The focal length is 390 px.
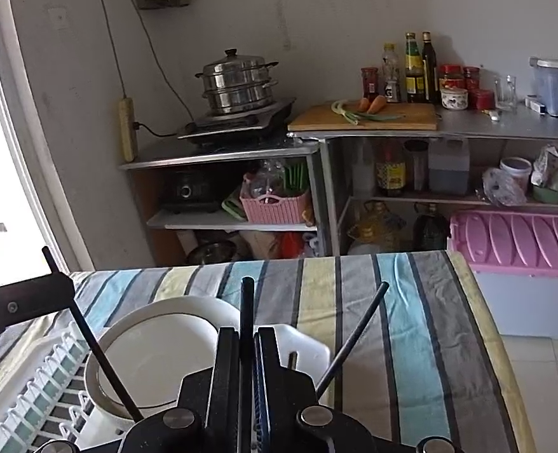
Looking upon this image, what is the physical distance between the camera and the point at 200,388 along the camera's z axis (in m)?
0.091

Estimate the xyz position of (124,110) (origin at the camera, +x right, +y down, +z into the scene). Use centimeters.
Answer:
(-54.3, -42.1, 128.3)

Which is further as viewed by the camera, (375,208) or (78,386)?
(375,208)

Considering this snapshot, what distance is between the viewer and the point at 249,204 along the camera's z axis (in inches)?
51.03

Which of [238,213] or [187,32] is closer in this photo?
[238,213]

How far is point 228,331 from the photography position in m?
0.115

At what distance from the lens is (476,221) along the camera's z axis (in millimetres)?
1305

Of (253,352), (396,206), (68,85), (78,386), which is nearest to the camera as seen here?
(253,352)

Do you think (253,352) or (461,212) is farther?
(461,212)

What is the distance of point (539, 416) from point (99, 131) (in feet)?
5.644

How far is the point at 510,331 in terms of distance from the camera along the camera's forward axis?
3.803ft

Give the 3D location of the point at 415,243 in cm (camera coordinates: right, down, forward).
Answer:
(55.8, 6.3, 153.4)

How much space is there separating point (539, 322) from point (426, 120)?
0.779m

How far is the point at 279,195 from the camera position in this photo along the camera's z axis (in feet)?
4.121

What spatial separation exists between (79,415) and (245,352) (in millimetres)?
334

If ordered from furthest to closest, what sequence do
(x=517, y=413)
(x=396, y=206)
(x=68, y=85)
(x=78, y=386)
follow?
(x=396, y=206), (x=68, y=85), (x=78, y=386), (x=517, y=413)

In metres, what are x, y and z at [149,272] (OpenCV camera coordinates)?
(-0.205, 0.073, 0.594)

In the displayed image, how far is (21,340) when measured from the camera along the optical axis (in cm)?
47.3

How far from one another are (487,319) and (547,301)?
925 millimetres

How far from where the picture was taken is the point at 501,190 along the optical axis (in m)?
1.255

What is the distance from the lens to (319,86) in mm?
1483

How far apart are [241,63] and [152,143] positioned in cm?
51.3

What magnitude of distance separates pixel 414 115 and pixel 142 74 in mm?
1037
